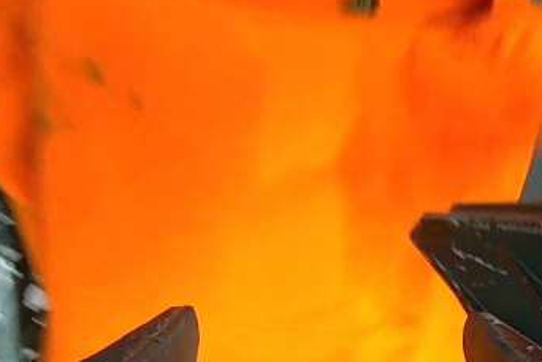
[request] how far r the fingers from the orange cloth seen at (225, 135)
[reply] Around 8.0 cm
